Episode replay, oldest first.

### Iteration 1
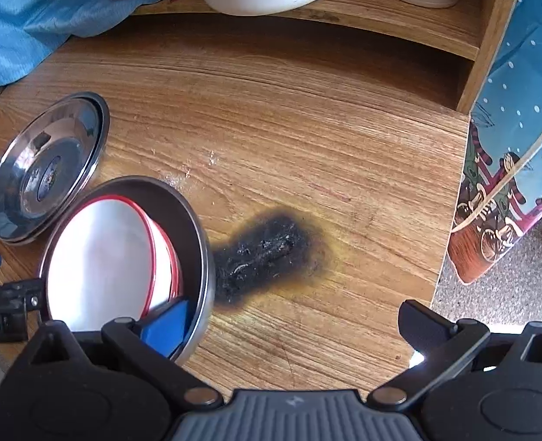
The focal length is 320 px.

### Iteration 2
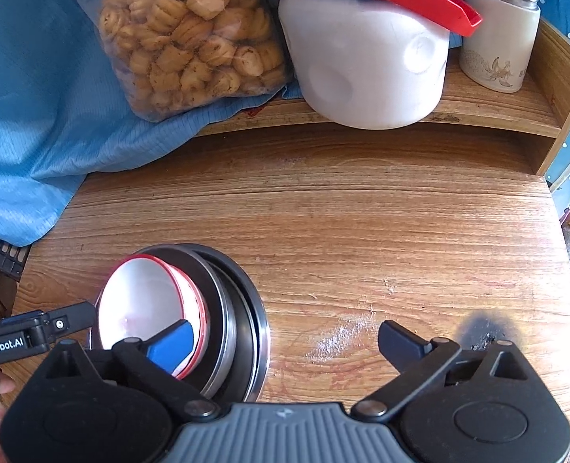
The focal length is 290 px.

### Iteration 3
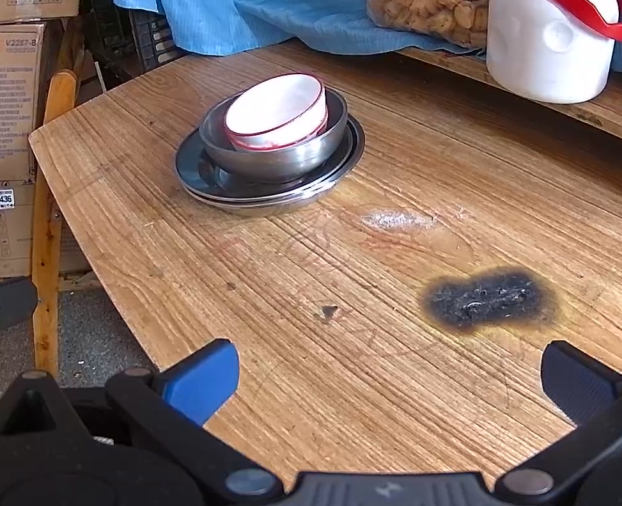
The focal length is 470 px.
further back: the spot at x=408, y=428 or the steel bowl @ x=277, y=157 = The steel bowl @ x=277, y=157
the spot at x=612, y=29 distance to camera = 0.267 m
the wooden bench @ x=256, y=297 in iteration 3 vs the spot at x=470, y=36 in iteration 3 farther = The spot at x=470, y=36 in iteration 3
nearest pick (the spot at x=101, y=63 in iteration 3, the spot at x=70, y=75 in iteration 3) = The spot at x=70, y=75 in iteration 3
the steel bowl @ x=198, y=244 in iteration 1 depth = 0.157 m
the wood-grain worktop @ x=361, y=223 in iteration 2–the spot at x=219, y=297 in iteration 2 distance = 0.132 m
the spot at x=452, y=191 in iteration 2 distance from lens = 0.229 m
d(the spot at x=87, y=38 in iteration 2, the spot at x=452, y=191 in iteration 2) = 0.431 m
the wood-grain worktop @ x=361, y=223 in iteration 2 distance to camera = 0.237 m
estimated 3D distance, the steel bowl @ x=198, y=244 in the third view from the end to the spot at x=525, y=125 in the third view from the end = 0.355 m
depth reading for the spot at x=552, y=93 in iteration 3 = 0.330 m
